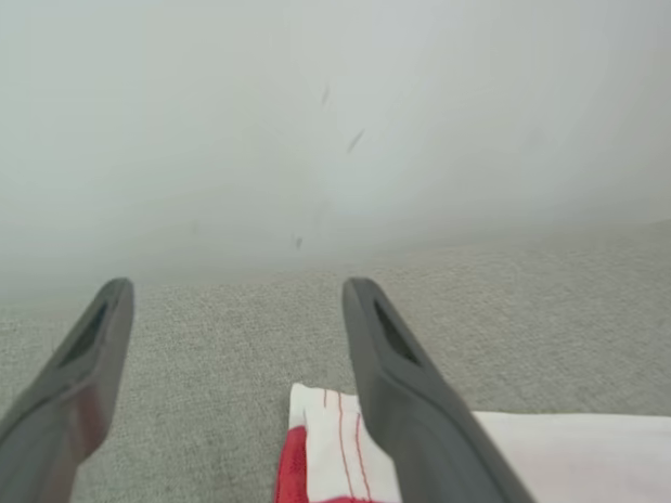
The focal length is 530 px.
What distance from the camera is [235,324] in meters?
0.21

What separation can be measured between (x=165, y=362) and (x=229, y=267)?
0.716 ft

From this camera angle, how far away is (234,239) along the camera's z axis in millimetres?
381

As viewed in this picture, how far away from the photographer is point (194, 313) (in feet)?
0.67

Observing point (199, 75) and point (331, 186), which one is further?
point (331, 186)

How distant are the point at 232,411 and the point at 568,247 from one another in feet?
0.78

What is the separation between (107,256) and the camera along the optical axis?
13.35 inches

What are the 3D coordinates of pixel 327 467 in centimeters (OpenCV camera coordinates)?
(-0.3, 6.1, 15.2)

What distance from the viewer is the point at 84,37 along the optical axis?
0.26 m

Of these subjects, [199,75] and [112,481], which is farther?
[199,75]

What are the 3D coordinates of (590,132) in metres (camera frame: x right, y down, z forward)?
(0.209, -0.100, 0.486)

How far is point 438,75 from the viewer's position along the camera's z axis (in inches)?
14.94

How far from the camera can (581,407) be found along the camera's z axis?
20.7cm

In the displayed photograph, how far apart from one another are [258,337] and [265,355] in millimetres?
10

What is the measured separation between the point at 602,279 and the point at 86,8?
300 mm

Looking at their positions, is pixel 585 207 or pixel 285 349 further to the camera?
pixel 585 207

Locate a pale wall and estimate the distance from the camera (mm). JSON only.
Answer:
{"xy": [80, 63], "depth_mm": 264}

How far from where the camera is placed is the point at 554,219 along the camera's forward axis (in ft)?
1.75
